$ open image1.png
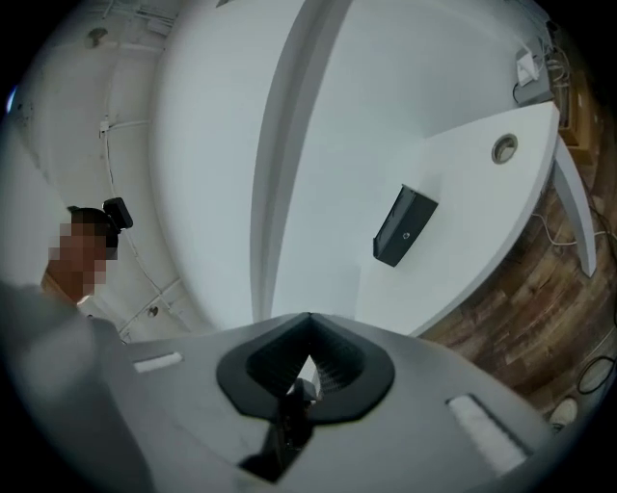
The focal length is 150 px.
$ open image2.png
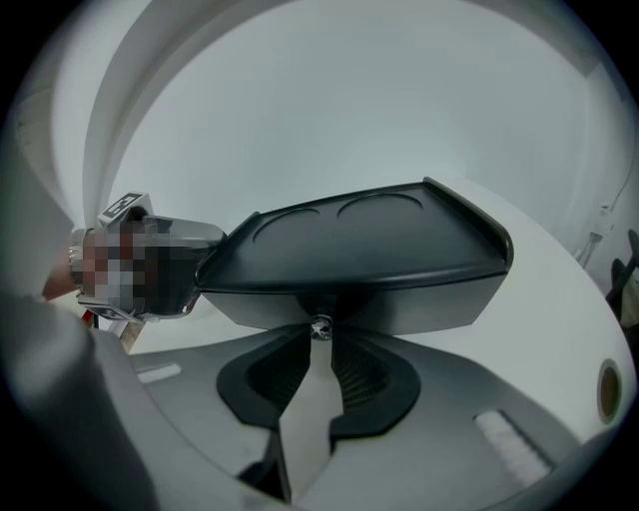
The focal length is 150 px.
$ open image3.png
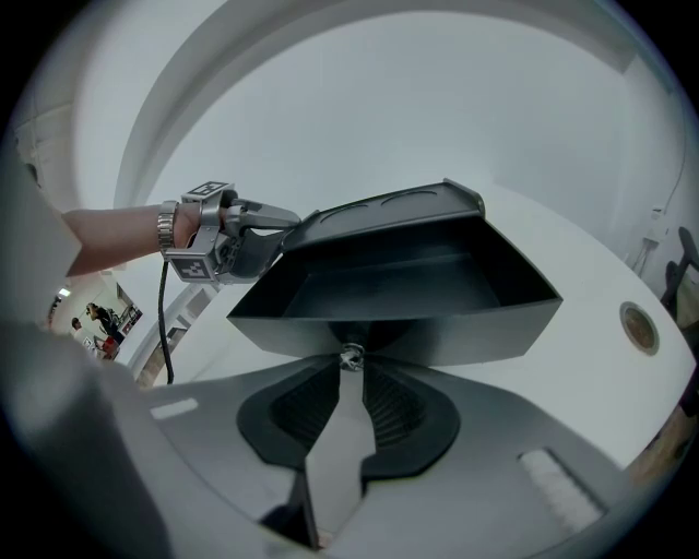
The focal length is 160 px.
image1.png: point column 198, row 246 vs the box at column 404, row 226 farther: point column 198, row 246
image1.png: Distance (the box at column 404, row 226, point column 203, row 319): 360.4 cm
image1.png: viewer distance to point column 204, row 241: 108.2 cm
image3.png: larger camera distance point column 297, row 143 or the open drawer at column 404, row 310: point column 297, row 143
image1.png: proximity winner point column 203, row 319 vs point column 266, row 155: point column 266, row 155
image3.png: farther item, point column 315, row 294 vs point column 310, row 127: point column 310, row 127
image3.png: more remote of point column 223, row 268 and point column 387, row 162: point column 387, row 162
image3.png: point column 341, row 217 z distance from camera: 21.3 cm
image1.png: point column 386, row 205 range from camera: 65.3 cm
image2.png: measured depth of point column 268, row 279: 9.6 cm
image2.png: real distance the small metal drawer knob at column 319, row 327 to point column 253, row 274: 6.2 cm
